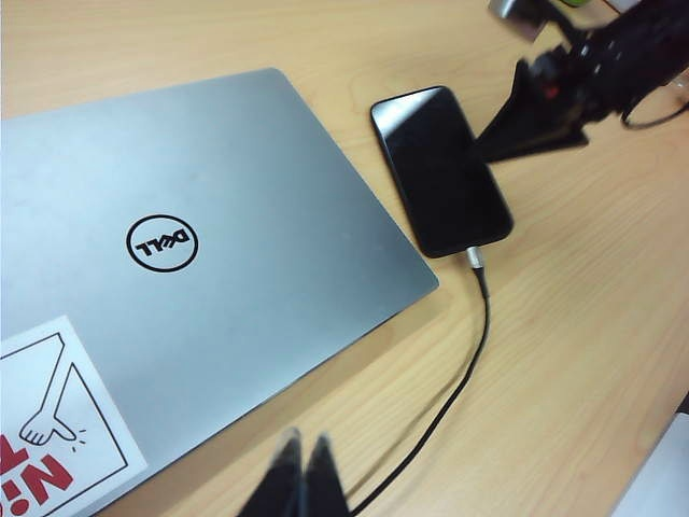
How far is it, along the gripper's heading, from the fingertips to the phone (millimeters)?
Approx. 332mm.
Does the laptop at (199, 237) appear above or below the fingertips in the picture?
Above.
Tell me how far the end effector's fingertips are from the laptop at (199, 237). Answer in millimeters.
Approx. 237mm.
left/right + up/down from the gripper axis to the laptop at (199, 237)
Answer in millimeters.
Left by 90mm, down by 58mm.
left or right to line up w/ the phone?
Right.
